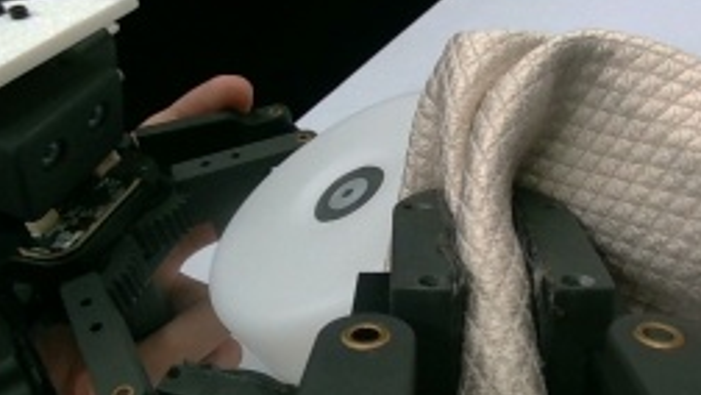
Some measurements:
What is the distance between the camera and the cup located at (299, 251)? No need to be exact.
13 cm
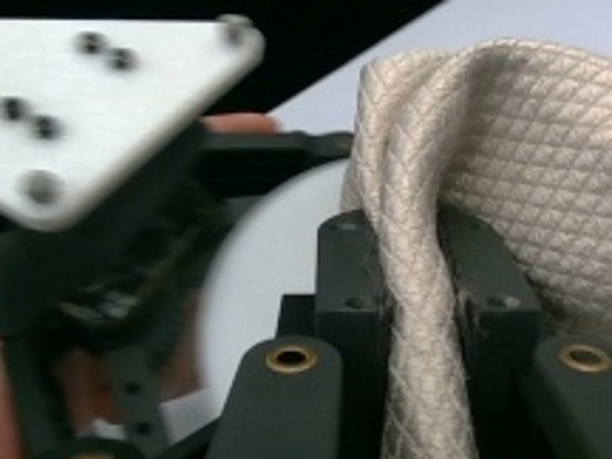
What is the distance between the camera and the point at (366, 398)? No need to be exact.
8 cm
